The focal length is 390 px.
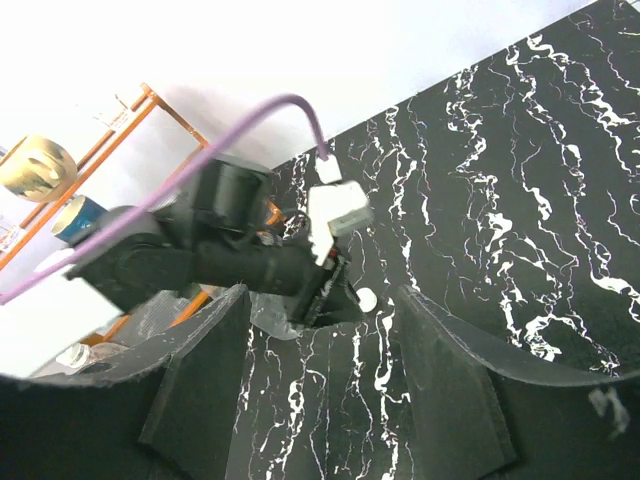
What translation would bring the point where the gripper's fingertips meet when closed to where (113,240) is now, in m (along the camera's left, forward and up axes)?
(0.154, 0.138, 0.022)

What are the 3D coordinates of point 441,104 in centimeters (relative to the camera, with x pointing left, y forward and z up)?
(-20.7, 68.5, 24.6)

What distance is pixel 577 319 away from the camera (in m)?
0.386

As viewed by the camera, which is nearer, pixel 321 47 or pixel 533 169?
pixel 533 169

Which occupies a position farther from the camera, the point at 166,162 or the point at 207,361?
the point at 166,162

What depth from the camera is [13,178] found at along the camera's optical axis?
1.911 feet

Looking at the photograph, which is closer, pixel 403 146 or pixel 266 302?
pixel 266 302

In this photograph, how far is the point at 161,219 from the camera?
33.1 centimetres

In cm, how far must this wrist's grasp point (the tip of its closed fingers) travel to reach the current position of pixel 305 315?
25.3

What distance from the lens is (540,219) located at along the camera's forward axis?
1.527 ft

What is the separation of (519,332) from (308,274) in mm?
234

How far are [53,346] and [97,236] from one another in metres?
0.096

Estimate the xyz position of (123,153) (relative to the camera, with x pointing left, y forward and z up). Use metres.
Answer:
(0.444, 0.860, 0.201)

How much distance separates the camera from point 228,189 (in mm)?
330

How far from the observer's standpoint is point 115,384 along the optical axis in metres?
0.061

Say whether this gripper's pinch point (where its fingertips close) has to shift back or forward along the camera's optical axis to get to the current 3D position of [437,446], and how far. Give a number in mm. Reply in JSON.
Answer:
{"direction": "back", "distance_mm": 54}

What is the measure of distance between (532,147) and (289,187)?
455 mm

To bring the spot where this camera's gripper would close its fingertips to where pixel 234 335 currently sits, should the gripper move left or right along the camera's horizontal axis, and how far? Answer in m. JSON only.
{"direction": "left", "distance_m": 0.027}

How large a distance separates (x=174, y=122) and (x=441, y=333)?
0.823m

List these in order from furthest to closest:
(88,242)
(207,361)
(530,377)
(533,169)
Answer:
(533,169)
(88,242)
(207,361)
(530,377)

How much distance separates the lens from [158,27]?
646 millimetres

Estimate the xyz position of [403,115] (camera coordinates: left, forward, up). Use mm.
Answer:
(-148, 728, 240)

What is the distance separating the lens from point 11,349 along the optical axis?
29.2cm

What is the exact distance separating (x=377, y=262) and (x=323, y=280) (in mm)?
210

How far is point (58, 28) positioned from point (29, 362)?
0.612m

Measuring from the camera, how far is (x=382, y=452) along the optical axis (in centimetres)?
42.4

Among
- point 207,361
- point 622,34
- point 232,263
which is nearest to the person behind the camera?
point 207,361
